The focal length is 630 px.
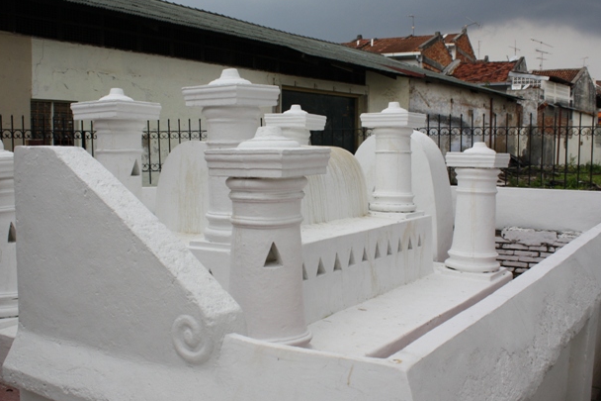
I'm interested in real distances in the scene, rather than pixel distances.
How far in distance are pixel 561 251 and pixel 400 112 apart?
6.49 ft

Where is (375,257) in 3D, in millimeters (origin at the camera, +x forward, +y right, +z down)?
(4945, 581, 447)

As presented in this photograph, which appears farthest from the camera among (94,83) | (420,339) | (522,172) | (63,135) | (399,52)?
(399,52)

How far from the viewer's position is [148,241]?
238cm

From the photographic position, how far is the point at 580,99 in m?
29.6

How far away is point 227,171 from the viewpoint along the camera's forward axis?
9.54ft

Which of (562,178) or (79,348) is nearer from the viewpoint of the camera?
(79,348)

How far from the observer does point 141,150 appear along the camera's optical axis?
5330mm

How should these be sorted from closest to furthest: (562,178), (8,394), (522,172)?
1. (8,394)
2. (562,178)
3. (522,172)

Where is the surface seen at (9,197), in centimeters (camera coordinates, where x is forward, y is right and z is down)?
(462, -213, -2)

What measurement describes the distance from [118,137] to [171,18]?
322 inches

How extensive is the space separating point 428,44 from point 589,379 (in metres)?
26.0

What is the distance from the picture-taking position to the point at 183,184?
4802mm

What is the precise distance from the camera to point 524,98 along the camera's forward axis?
23299mm

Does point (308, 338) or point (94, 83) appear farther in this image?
point (94, 83)

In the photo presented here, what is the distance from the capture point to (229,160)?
2861mm

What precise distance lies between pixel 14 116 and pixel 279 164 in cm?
923

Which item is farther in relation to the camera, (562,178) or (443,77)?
(443,77)

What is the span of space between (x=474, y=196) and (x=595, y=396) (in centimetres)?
189

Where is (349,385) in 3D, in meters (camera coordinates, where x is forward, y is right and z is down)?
(1.91, 0.15, 0.56)

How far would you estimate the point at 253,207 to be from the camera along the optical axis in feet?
9.55

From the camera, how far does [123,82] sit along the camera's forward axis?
12.0m

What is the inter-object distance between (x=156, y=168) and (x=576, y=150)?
18110 mm
